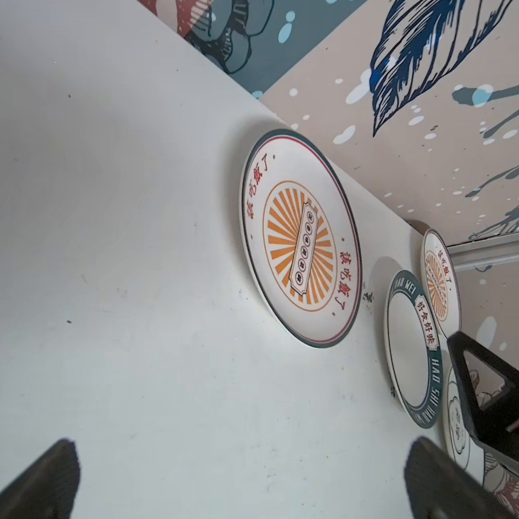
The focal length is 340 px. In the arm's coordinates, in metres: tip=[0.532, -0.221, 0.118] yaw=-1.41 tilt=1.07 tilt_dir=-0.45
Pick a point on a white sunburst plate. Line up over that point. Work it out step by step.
White sunburst plate: at (301, 243)
Going straight down, the gripper lands at: (82, 430)
Gap right in the image ~ 0.171 m
Gap up in the image ~ 0.130 m
Image right, in the arm's axes = (cos(yaw), sin(yaw)) = (cos(-1.41), sin(-1.41)) = (0.160, -0.987)
Image up, in the arm's axes = (-sin(yaw), cos(yaw)) = (0.987, 0.160)
Move = gap right * image right + gap up * image up = 0.171 * (0.160, -0.987) + 0.130 * (0.987, 0.160) = (0.156, -0.148) m
Goal = tip + move = (0.532, -0.221) + (0.156, -0.148) = (0.688, -0.369) m
Distance to move = sqrt(0.156**2 + (-0.148)**2) = 0.215 m
Already lined up (within 0.02 m)? 0.215 >= 0.02, so no
